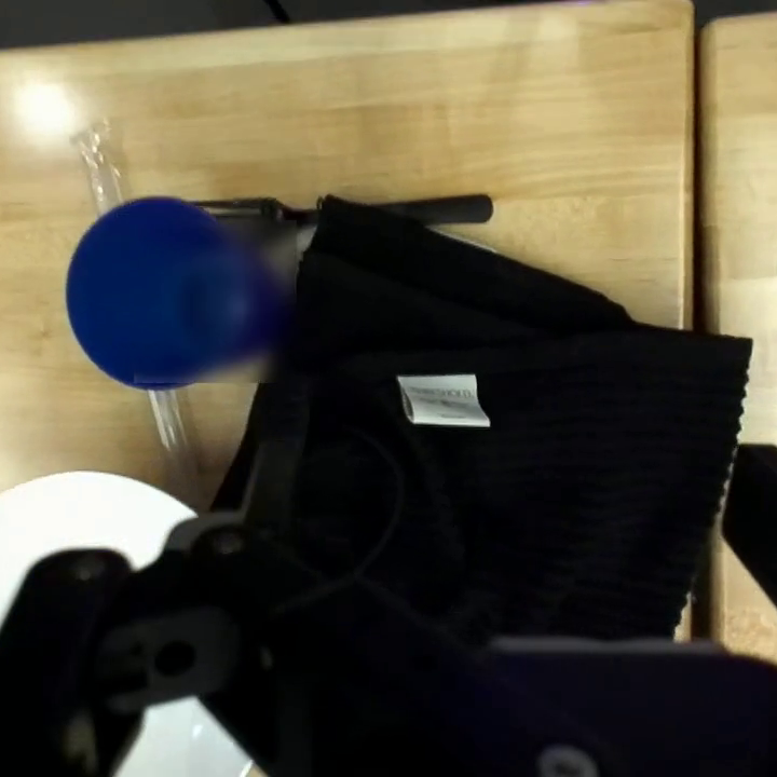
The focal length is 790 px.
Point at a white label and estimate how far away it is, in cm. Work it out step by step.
Pixel: (440, 395)
Edge pixels: (404, 400), (478, 400)
Apparent size = 478 - 404 = 74 px
True size ~ 3.6 cm
Depth = focal length * true size / apparent size = 790 * 3.6 / 74 = 38.4 cm
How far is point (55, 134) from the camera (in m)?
0.455
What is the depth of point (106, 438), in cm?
45.0
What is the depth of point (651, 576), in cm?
36.4
